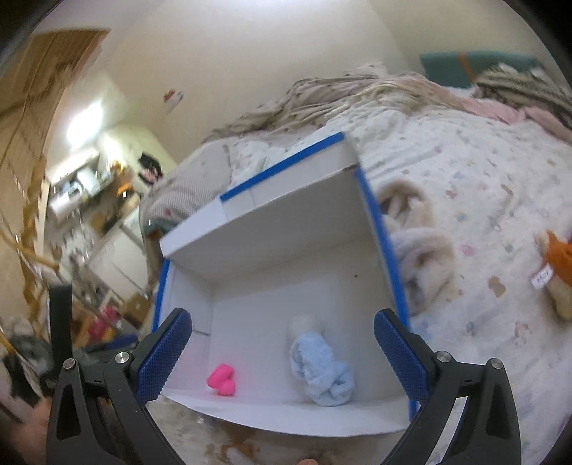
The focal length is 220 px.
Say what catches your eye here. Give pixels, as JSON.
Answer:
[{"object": "bedspread", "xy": [483, 179]}]

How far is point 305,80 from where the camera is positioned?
44.92 inches

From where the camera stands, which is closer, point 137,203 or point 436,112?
point 436,112

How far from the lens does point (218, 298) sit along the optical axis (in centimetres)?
40.2

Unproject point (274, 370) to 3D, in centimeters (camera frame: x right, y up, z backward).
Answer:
(-1.3, -16.7, -26.9)

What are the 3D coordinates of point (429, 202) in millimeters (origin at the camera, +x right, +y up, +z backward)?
(223, 70, -279)

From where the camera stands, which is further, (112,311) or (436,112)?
(112,311)

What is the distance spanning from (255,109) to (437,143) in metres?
1.258

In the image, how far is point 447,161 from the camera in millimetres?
371

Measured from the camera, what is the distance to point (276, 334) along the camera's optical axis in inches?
11.72

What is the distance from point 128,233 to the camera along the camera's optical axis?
2324mm

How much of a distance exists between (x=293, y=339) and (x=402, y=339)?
172 millimetres

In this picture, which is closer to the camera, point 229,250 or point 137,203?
point 229,250

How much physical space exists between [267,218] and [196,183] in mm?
595

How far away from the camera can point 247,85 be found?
126.4 centimetres

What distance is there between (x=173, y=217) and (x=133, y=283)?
2.203m

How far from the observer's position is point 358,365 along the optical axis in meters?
0.216

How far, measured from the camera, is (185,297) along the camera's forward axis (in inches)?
13.95
